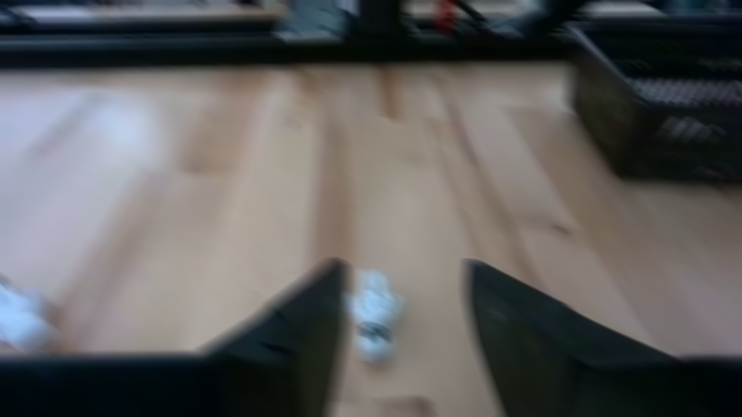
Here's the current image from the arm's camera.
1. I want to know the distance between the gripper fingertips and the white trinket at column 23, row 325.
I estimate 5.4 inches.
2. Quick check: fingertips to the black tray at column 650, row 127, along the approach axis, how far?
About 3.6 inches along the axis.
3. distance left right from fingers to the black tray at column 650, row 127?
Close to 4.9 inches to the right.
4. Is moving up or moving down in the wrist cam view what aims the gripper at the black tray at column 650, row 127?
Head up to aim at the black tray at column 650, row 127.
